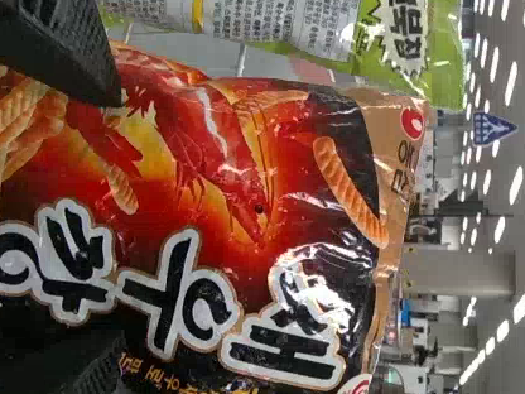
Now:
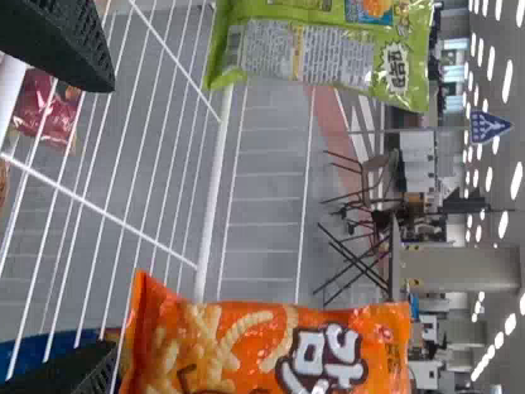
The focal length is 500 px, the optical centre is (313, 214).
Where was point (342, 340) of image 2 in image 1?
out of view
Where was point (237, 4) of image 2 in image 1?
out of view
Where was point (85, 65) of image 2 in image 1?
on the gripper
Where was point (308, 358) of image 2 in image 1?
out of view
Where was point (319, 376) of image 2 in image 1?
out of view
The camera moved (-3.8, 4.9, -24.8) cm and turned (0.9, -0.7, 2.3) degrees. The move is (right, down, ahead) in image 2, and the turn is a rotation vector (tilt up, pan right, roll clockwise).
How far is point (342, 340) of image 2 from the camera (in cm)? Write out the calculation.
Match in image 1: out of view, so can't triangulate
Depth by eye ≈ 38.4 cm
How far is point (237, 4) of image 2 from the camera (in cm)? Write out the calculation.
Match in image 1: out of view, so can't triangulate
Depth by eye ≈ 50.5 cm
